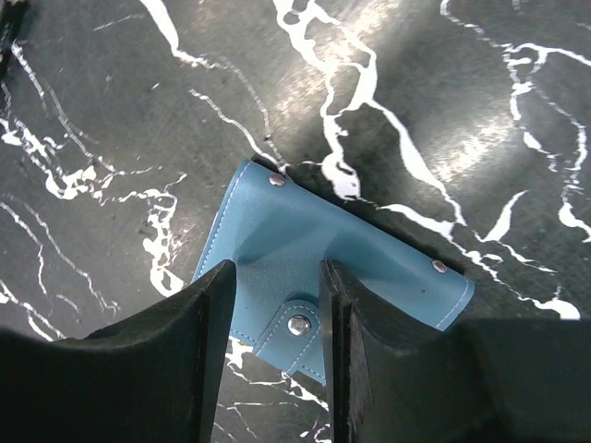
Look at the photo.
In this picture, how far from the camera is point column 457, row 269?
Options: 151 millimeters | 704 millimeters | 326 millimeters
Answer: 151 millimeters
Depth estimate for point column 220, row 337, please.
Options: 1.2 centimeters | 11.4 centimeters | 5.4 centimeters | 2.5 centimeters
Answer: 11.4 centimeters
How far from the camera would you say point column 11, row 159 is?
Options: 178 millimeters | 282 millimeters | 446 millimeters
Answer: 178 millimeters
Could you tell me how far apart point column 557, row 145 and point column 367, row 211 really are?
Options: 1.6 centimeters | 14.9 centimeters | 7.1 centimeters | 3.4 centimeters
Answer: 7.1 centimeters
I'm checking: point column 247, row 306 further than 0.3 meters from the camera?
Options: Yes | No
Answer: No
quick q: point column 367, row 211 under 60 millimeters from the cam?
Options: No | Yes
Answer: No
